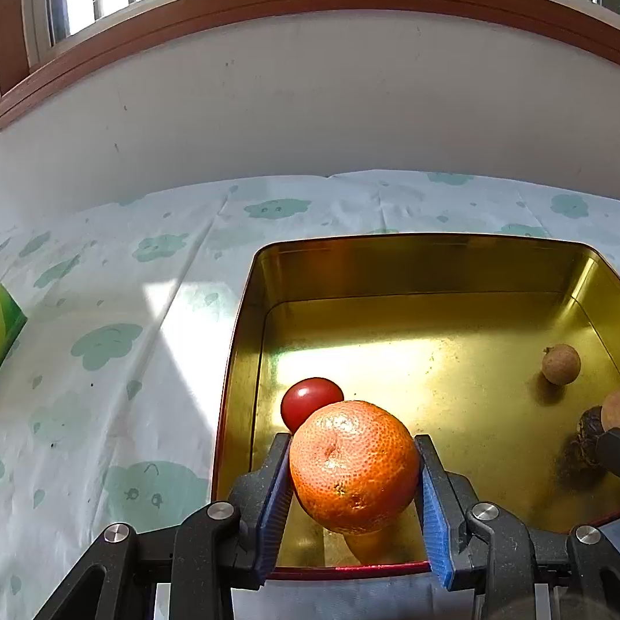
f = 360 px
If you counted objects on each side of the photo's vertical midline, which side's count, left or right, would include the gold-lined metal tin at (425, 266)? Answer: Right.
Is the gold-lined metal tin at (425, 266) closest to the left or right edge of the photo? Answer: Right.
